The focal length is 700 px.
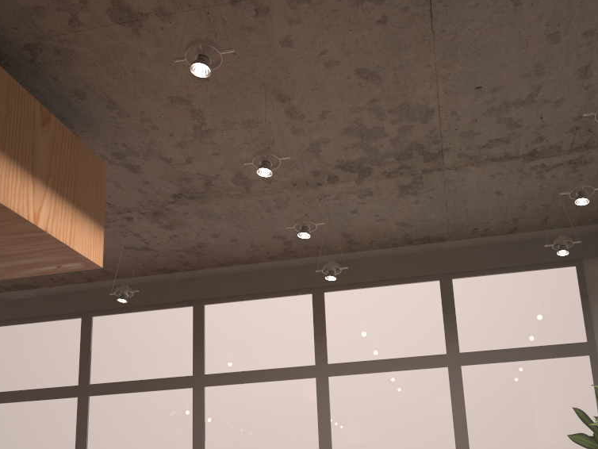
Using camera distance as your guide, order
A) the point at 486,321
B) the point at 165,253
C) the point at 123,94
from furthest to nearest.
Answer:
the point at 165,253
the point at 486,321
the point at 123,94

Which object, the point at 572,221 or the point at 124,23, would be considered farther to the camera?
the point at 572,221

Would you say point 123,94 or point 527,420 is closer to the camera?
point 123,94

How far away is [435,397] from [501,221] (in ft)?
4.58

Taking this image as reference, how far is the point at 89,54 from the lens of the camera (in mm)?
3261

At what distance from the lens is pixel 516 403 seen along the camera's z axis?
496 cm

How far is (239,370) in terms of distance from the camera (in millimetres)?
5542

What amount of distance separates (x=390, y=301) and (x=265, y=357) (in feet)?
3.59

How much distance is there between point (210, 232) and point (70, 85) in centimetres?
194

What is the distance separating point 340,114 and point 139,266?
271 centimetres

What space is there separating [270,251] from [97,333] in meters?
1.69

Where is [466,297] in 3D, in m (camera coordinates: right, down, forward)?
(1.29, 0.56, 5.34)

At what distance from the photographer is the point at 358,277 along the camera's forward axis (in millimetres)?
5558

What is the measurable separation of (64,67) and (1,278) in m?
1.13

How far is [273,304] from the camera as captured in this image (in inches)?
224

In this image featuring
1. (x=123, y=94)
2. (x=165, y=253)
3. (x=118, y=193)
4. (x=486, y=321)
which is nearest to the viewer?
(x=123, y=94)

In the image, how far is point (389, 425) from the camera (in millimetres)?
5107

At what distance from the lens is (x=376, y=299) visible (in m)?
5.50

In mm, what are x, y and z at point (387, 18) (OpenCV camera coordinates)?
(378, -867, 3099)

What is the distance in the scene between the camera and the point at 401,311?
542cm

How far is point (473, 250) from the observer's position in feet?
17.8

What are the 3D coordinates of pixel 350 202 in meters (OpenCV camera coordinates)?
(0.35, -0.14, 4.81)

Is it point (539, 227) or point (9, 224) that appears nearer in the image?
point (9, 224)
